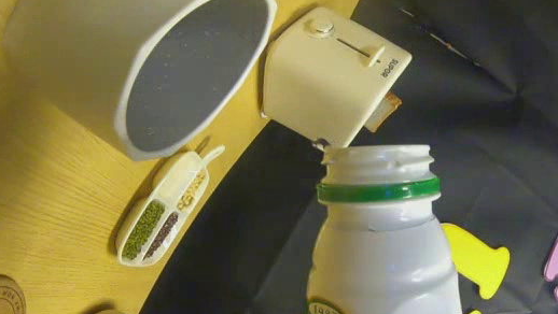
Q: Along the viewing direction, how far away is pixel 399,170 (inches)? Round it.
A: I'd say 4in.
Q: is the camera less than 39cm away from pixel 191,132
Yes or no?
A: yes
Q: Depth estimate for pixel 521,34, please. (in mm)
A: It's roughly 893mm from the lens.
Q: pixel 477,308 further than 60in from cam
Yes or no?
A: no
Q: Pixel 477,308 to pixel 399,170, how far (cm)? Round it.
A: It's about 101cm.
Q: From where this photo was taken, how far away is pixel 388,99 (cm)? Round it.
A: Roughly 66cm.
